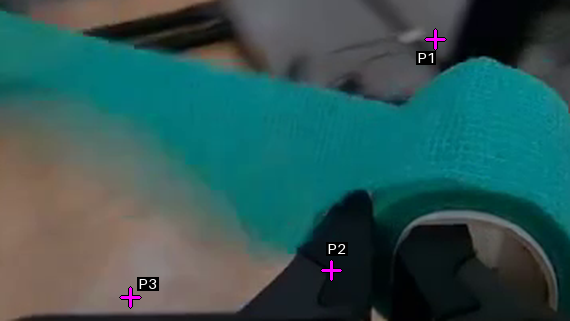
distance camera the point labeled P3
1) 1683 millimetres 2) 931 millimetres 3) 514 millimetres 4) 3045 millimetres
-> 3
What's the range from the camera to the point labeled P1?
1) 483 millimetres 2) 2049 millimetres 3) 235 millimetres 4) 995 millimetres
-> 2
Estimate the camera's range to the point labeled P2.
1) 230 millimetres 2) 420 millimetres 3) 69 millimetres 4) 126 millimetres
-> 3
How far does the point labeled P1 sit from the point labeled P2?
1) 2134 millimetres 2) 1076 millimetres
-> 1
